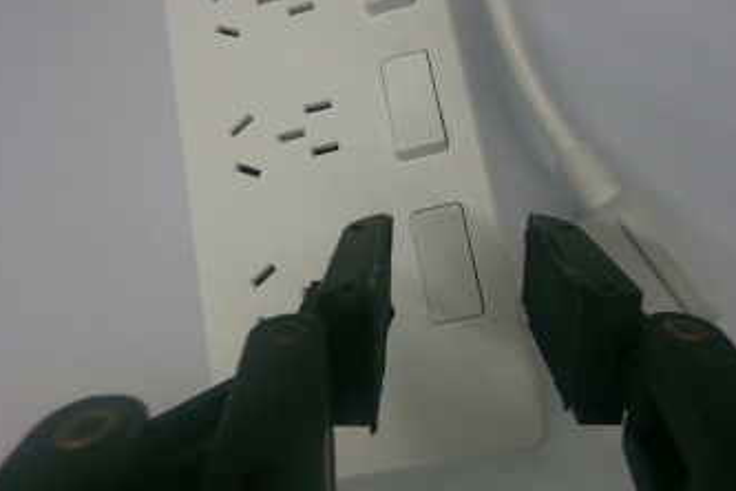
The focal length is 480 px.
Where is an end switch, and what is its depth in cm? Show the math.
Location: (447, 262)
Edges: (434, 206), (459, 320)
Span in the image = √((459 − 434)² + (320 − 206)²) = 117 px
Actual span ≈ 3.0 cm
Distance = focal length × actual span / span in the image = 480 × 3.0 / 117 = 12.3 cm
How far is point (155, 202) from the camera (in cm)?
16.8
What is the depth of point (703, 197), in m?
0.138
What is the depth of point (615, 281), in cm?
7.2
